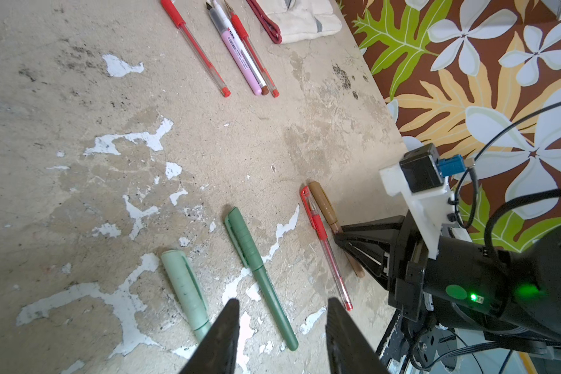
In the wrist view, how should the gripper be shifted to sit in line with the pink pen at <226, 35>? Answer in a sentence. It needs 67mm to the left and 128mm up.
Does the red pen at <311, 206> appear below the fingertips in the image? No.
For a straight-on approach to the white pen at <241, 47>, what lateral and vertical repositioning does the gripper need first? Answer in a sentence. Go 50mm to the left and 117mm up.
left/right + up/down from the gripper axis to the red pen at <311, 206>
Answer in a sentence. Move the gripper 38mm to the right and 52mm down.
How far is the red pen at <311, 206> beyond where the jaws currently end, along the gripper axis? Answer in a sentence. That'd be 171mm.
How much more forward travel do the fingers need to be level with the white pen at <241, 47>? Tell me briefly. 261mm more.
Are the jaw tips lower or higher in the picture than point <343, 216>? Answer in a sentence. In the picture, the jaw tips appear lower than point <343, 216>.
